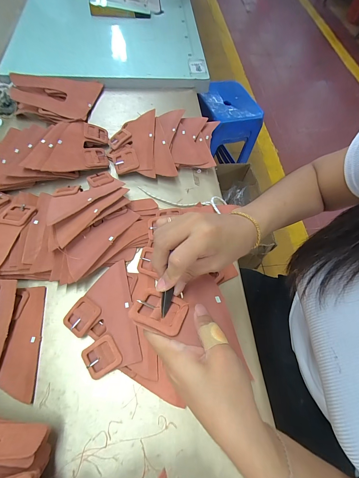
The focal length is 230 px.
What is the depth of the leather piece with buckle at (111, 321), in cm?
36.8
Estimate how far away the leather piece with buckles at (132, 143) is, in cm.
51.2
